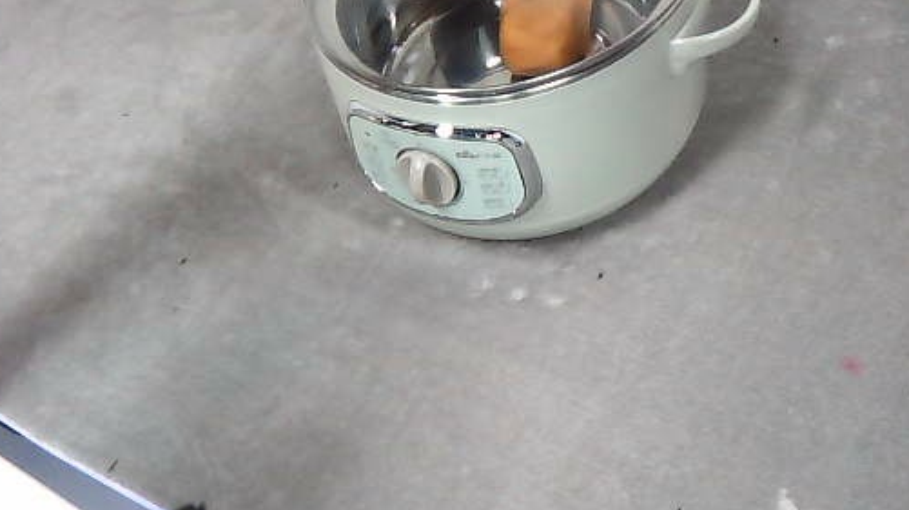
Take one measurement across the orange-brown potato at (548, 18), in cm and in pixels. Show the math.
Real size ≈ 5.8 cm
Opposite edges: (501, 18), (592, 18)
Size in the image = 592 − 501 = 91 px
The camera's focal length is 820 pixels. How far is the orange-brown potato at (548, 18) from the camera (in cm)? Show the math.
Depth = focal length × real size / size in the image = 820 × 5.8 / 91 = 52.3 cm
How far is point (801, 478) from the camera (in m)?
0.439
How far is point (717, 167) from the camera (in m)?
0.552
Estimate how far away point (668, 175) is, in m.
0.555
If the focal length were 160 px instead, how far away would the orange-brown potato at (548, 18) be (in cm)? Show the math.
Depth = focal length × real size / size in the image = 160 × 5.8 / 91 = 10.2 cm
